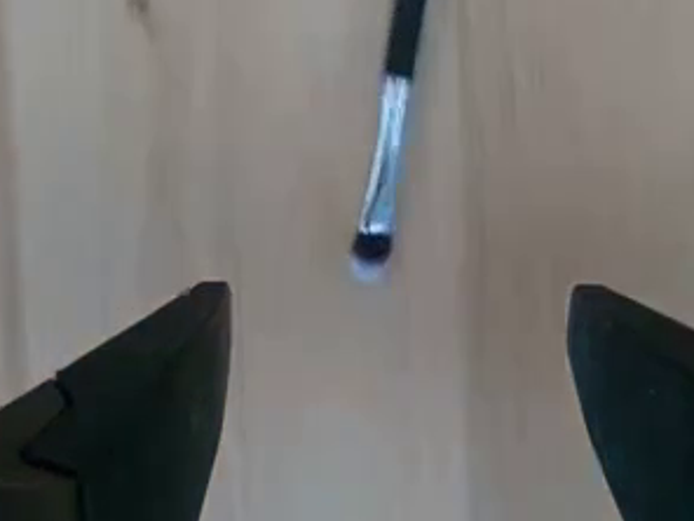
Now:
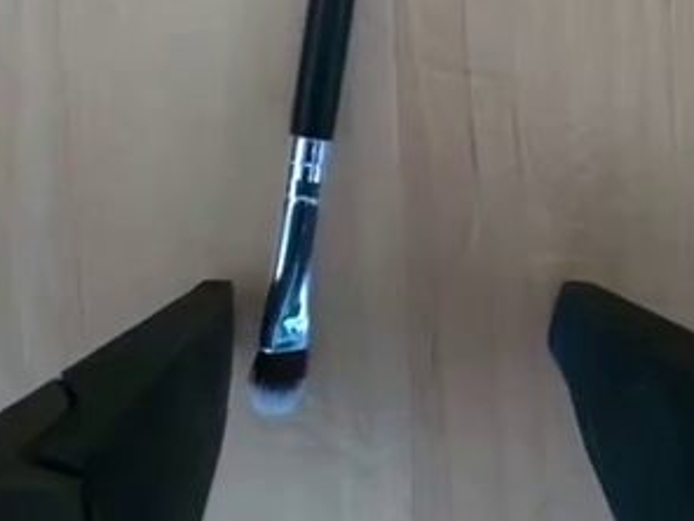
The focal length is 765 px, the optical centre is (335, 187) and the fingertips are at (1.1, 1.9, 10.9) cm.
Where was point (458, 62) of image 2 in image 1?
[499, 28]
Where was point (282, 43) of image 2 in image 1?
[378, 13]
